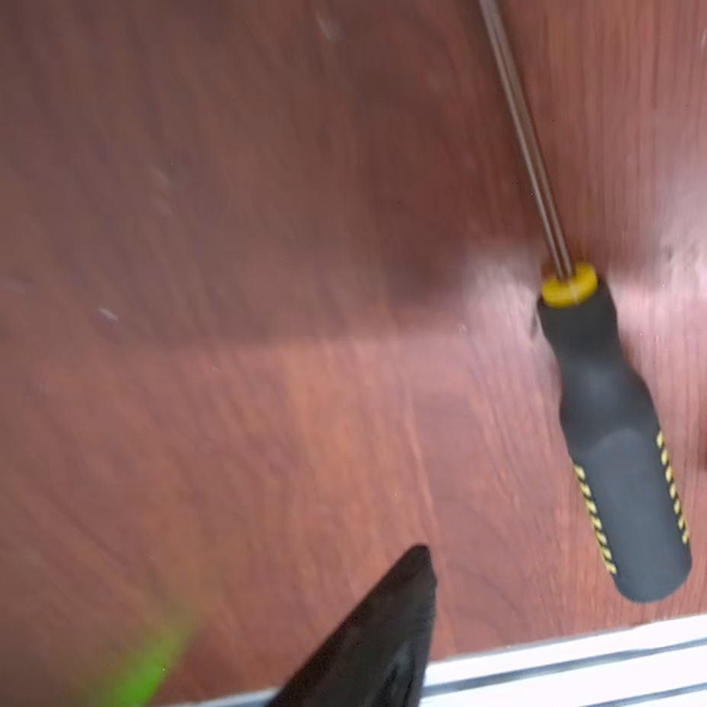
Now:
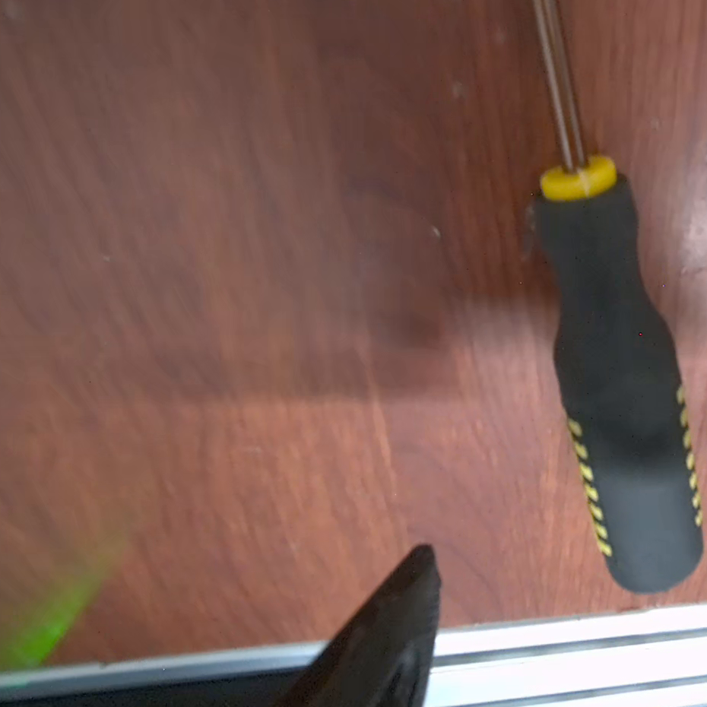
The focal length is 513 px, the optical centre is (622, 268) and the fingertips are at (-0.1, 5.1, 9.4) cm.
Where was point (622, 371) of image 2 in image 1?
[613, 424]
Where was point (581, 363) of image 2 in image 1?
[581, 420]
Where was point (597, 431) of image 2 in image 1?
[597, 472]
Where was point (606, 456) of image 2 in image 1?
[605, 492]
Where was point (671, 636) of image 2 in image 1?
[679, 646]
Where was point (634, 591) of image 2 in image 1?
[639, 602]
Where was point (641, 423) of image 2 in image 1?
[631, 463]
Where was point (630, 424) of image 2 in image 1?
[623, 465]
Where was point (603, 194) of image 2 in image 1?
[588, 299]
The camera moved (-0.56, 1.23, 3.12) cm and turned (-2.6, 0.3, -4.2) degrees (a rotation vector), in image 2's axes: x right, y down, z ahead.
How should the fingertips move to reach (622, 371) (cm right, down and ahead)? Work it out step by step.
Same point in image 1: (613, 424)
Lens distortion: small, but non-square pixels can throw off triangulation
Depth by eye ~ 9.6 cm
Right of the camera = (x - centre x) * depth / focal length = (622 - 622) * 9.6 / 513 = 0.0 cm
Down from the camera = (y - centre y) * depth / focal length = (371 - 268) * 9.6 / 513 = 1.9 cm
From the fingertips = (right, down, depth) - fingertips = (0.0, 1.9, 9.6) - (-0.1, 5.1, 9.4) = (0.1, -3.2, 0.2) cm
Between the fingers? no
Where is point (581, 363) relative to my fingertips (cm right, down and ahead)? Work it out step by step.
Same point in image 1: (581, 420)
Lens distortion: small, but non-square pixels can throw off triangulation
Depth by eye ~ 9.6 cm
Right of the camera = (x - centre x) * depth / focal length = (581 - 622) * 9.6 / 513 = -0.8 cm
Down from the camera = (y - centre y) * depth / focal length = (363 - 268) * 9.6 / 513 = 1.8 cm
From the fingertips = (right, down, depth) - fingertips = (-0.8, 1.8, 9.6) - (-0.1, 5.1, 9.4) = (-0.7, -3.3, 0.2) cm
Between the fingers? no
